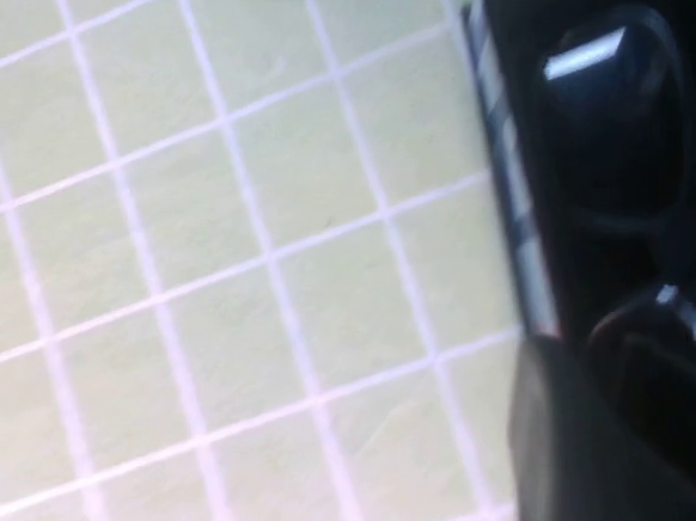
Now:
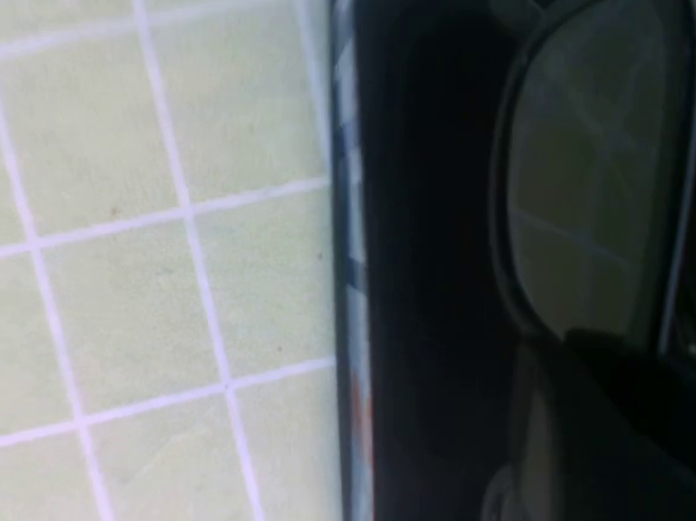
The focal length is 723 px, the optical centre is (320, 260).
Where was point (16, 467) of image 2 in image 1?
[266, 444]
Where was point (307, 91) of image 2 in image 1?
[474, 102]
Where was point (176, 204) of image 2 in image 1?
[375, 210]
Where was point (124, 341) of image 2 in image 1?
[344, 328]
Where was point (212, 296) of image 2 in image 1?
[412, 284]
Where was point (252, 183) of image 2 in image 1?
[436, 184]
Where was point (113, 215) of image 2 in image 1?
[325, 225]
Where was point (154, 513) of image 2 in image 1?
[383, 479]
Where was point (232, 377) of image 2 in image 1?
[437, 351]
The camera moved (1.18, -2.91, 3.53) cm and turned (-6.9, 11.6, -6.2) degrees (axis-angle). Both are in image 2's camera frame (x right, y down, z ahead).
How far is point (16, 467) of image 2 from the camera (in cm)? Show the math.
In image 1: (266, 444)
Lens distortion: small
With the camera's turn undone = (266, 444) rotated by (6.9, -11.6, 6.2) degrees = (102, 344)
Shift in y = 344 − 467 = -123 px
Pixels from centre = 344 − 260 = 84 px
Depth = (focal length × move down − pixels from centre × move ahead) / shift = (723 × (-2.91) − 84 × 3.53) / (-123) = (-2103.93 − 296.52) / (-123) = -2400.45 / (-123) = 19.5 cm
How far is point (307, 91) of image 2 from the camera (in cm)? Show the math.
In image 1: (474, 102)
Lens distortion: small
With the camera's turn undone = (474, 102) rotated by (6.9, -11.6, 6.2) degrees = (349, 23)
Shift in y = 23 − 91 = -68 px
Pixels from centre = 23 − 260 = -237 px
Depth = (focal length × move down − pixels from centre × move ahead) / shift = (723 × (-2.91) − (-237) × 3.53) / (-68) = (-2103.93 − (-836.61)) / (-68) = -1267.32 / (-68) = 18.6 cm
